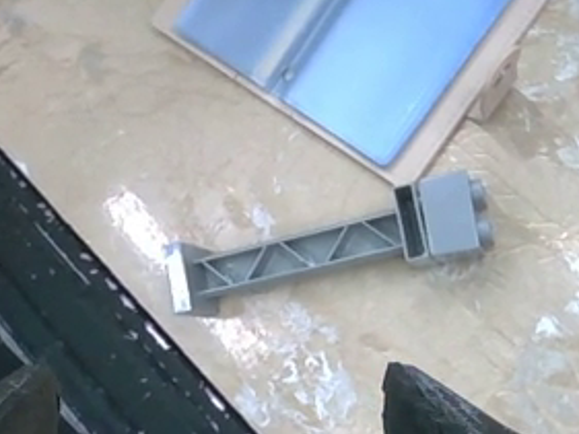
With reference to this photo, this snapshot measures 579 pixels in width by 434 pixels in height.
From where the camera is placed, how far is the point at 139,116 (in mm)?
412

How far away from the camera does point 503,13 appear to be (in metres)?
0.360

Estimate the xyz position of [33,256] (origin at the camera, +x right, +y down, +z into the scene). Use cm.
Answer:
(-13.4, 2.0, 41.6)

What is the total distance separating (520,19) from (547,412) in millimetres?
164

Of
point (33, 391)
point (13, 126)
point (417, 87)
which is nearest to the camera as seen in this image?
point (33, 391)

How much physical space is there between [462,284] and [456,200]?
4.4cm

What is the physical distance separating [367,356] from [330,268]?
1.69 inches

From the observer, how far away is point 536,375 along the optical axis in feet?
1.093

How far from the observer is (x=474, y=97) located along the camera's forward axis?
35.6cm

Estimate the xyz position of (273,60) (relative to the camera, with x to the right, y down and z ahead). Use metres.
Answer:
(-0.008, -0.071, 0.381)

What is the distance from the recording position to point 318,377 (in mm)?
362

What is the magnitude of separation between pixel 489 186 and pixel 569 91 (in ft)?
0.162

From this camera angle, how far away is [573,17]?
35.2cm

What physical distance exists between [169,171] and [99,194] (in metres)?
0.041

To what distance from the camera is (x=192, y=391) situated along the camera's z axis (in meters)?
0.377

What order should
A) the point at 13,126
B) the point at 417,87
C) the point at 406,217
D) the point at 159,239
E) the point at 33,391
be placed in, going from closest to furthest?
1. the point at 33,391
2. the point at 406,217
3. the point at 417,87
4. the point at 159,239
5. the point at 13,126

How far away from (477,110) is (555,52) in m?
0.039

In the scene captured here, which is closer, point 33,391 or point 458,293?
point 33,391

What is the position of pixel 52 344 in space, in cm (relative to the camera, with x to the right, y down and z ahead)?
(-12.2, 6.5, 40.4)

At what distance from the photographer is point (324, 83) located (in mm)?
372

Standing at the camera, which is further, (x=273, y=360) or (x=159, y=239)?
(x=159, y=239)

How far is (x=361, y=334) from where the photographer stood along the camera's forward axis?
0.359 metres

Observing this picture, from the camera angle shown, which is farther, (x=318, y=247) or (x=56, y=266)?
(x=56, y=266)
